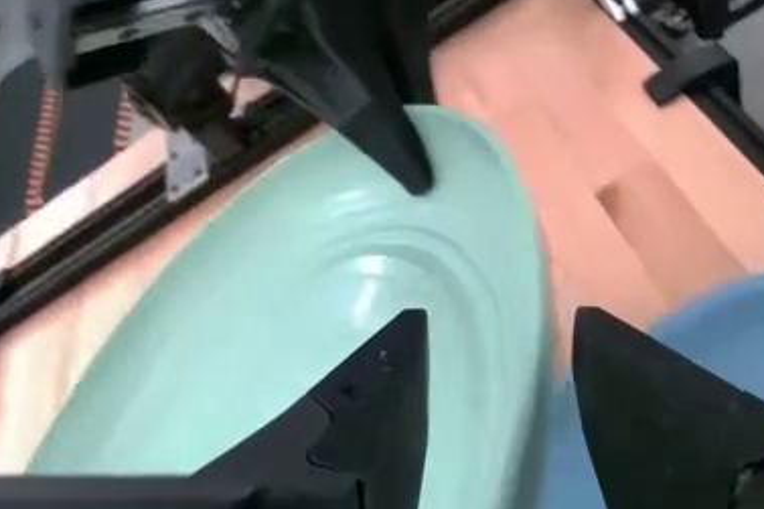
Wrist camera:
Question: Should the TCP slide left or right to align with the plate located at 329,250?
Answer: Left.

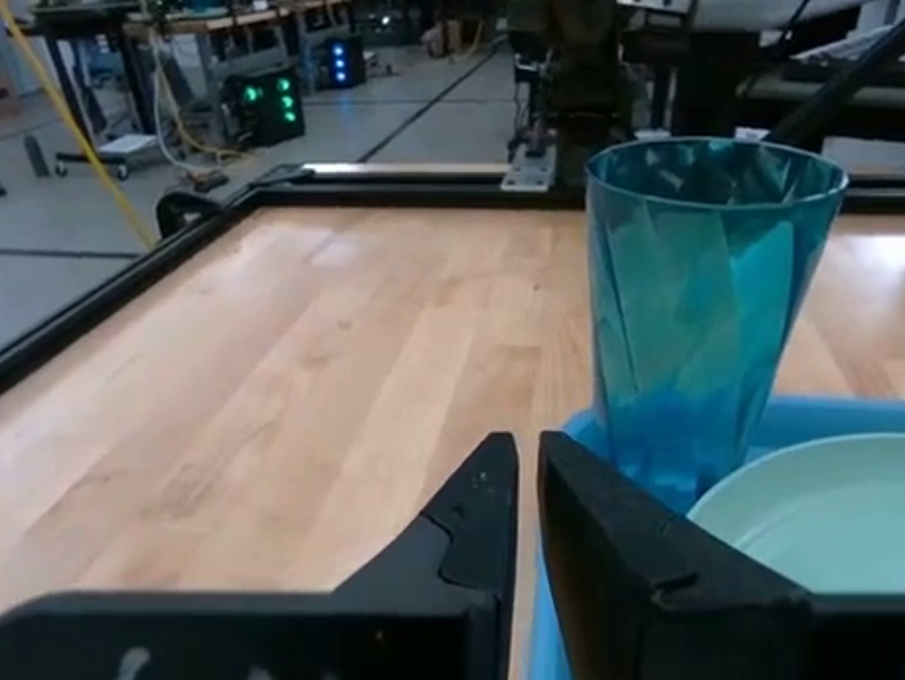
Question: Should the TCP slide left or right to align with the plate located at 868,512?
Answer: Right.

